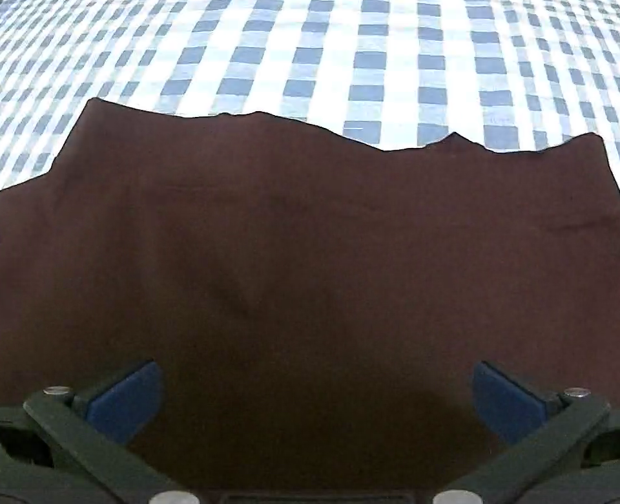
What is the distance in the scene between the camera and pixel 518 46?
17.73 inches

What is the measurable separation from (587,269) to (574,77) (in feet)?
0.771

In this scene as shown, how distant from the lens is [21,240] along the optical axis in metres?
0.350

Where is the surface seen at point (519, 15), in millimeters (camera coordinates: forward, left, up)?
(481, -246, 279)

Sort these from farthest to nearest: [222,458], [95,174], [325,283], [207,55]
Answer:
[207,55] → [95,174] → [325,283] → [222,458]

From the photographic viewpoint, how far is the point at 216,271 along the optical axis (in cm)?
33.5

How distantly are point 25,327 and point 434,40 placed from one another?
464 mm

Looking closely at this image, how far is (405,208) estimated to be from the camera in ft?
1.164

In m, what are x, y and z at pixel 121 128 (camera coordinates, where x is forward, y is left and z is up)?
(0.406, 0.172, 0.112)

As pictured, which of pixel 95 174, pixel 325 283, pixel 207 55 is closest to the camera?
pixel 325 283

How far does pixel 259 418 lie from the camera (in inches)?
11.10

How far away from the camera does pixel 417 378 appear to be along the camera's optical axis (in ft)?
0.947

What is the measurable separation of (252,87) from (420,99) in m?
0.156

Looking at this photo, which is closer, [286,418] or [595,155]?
[286,418]

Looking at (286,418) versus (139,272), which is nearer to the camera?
(286,418)

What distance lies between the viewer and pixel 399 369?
0.963 ft

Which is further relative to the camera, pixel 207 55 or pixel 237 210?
pixel 207 55

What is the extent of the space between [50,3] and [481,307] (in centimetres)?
70.5

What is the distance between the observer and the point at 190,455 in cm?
27.0

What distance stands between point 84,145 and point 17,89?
19.2 cm

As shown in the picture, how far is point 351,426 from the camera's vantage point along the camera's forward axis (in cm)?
27.7

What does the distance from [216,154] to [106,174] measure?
0.319ft

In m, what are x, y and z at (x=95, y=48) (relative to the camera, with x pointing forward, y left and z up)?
(0.495, 0.255, 0.240)
